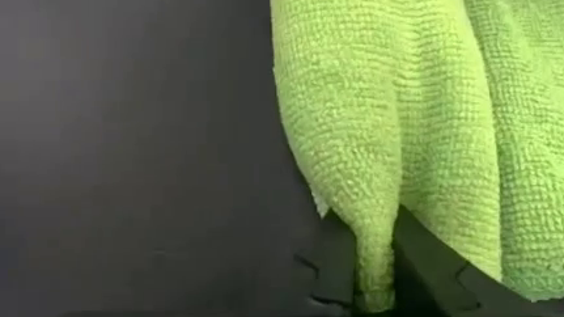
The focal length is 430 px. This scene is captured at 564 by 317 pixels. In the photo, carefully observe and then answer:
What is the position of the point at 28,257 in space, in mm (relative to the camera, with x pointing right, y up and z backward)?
(-70, -27, -127)

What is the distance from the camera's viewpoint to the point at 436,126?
0.349ft

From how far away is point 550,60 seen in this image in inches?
4.86

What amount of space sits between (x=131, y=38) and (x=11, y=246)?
7.2cm

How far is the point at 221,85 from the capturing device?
13.5 cm

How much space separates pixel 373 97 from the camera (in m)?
0.103

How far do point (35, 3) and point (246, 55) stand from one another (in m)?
0.079

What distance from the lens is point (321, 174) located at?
0.322 ft

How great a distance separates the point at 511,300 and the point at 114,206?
0.107 meters

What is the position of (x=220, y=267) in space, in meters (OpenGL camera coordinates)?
(-0.016, -0.029, -0.117)

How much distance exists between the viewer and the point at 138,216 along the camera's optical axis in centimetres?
12.6

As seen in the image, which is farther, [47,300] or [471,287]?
[47,300]

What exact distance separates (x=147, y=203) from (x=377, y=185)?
68 millimetres

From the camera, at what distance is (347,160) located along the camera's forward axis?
3.78 inches

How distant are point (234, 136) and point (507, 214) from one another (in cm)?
8.0

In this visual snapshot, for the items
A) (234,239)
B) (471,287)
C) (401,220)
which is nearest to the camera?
(471,287)

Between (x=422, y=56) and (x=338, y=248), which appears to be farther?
(x=422, y=56)

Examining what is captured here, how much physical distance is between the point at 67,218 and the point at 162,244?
3.0 centimetres

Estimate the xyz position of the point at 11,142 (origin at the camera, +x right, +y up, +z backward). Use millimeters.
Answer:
(-82, 5, -140)

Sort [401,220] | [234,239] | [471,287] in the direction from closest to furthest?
[471,287] → [401,220] → [234,239]

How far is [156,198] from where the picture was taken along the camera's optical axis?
0.416 feet

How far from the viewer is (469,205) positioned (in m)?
0.100
